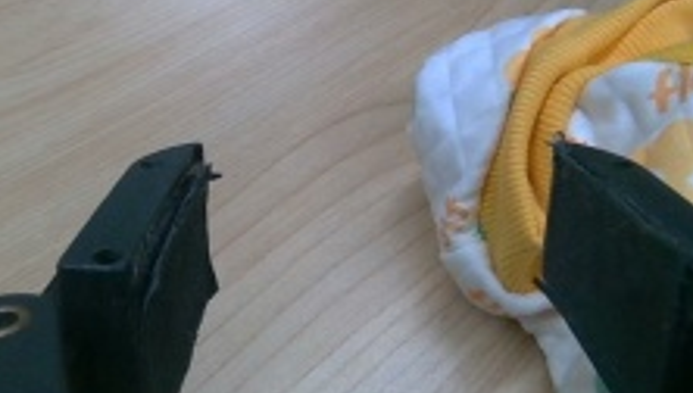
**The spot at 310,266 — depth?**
That's 8in.

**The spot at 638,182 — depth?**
That's 3in.

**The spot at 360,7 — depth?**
That's 10in.

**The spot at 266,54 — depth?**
That's 10in.

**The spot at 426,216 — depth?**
That's 8in.

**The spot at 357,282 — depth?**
That's 8in.

